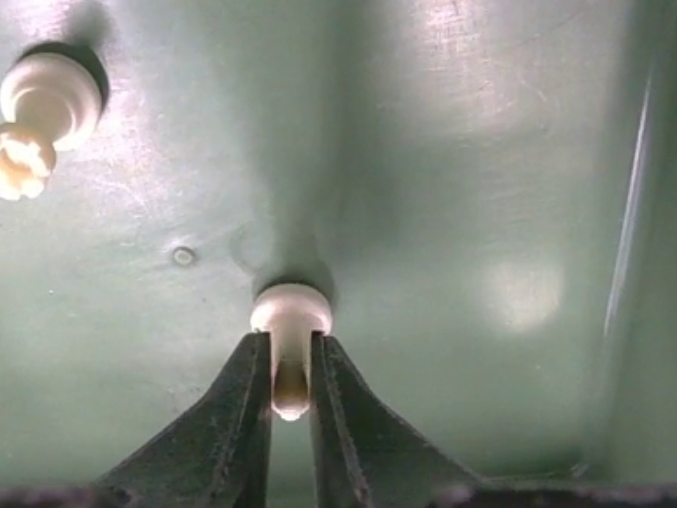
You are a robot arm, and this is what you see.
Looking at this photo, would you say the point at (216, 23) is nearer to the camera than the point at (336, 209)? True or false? true
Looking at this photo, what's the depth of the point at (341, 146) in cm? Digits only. 14.6
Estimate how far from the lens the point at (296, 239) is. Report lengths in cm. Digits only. 15.9
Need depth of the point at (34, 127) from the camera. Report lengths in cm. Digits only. 11.9
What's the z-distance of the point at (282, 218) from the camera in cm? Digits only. 15.5
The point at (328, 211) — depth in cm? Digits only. 15.5
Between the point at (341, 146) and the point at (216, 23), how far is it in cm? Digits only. 3.3
